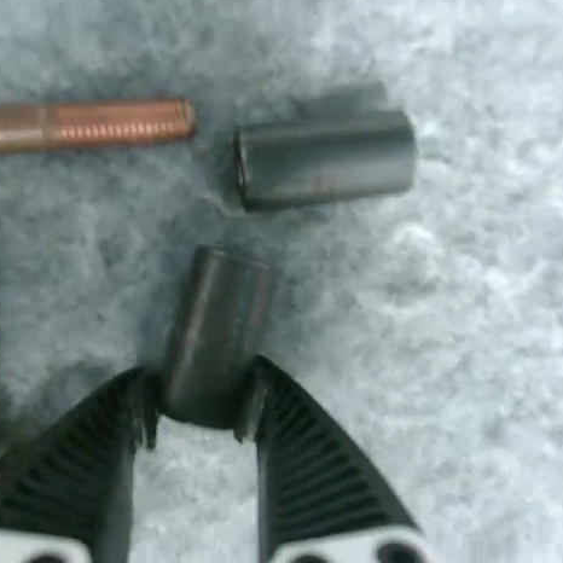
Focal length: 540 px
How wide is the dark sleeve, for grasping purposes? Answer: 18 mm.
Need to know how long the dark sleeve is before moving on. Answer: 35 mm.
What's the depth of the dark sleeve in this frame? Answer: 109 mm.
